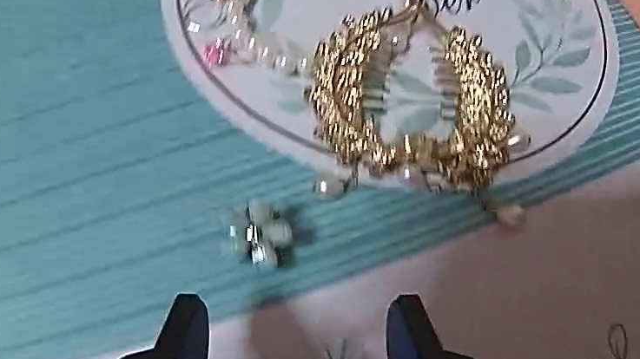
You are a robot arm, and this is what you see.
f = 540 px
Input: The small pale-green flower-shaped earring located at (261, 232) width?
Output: approximately 2.0 cm
